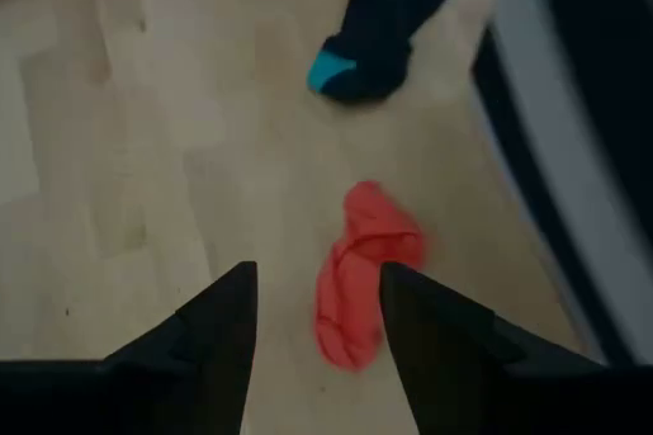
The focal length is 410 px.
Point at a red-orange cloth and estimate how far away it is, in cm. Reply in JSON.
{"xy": [381, 239], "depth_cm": 30.0}
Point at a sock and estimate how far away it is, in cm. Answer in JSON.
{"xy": [358, 72], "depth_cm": 32.8}
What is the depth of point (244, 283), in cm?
9.0
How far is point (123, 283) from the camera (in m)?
0.329
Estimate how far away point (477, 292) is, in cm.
30.1
